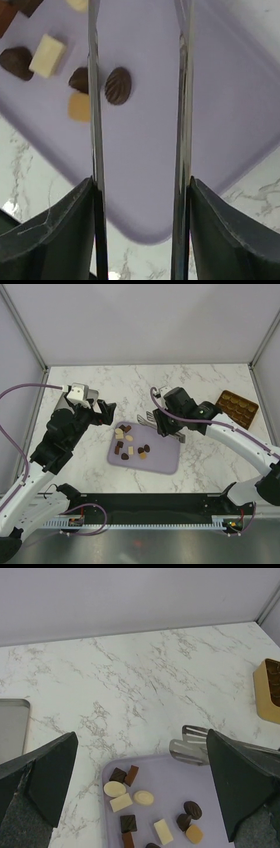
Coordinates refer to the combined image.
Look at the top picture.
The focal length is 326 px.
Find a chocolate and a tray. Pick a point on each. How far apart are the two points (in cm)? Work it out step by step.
Chocolate: pixel (47, 56), depth ≈ 30.2 cm
Tray: pixel (230, 122), depth ≈ 30.5 cm
Offset across the image ≈ 18.2 cm
Depth offset = 30.5 − 30.2 = 0.3 cm
Distance = √(offset across the image² + depth offset²) = √(18.2² + 0.3²) = 18.2 cm
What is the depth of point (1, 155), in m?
0.352
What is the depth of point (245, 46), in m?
0.288
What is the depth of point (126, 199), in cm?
33.8
